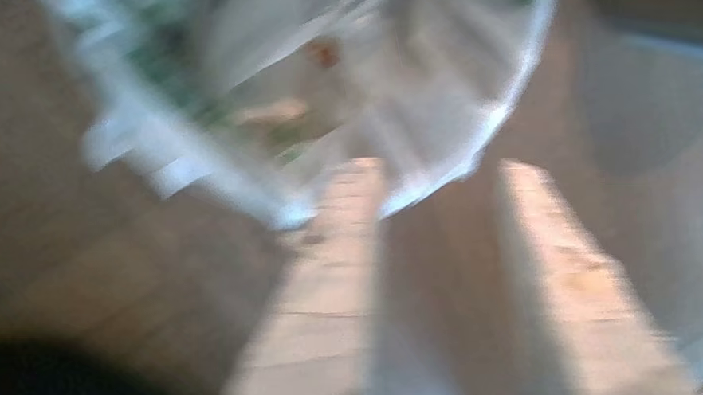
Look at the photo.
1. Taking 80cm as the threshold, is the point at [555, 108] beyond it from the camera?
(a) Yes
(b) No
b
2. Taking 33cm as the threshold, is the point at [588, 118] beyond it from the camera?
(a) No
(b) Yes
b
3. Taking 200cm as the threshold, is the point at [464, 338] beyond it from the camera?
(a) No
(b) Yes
a
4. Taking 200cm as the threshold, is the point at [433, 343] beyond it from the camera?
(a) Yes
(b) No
b
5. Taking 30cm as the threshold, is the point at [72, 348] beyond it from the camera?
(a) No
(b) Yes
b
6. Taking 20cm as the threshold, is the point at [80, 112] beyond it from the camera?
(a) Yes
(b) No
a
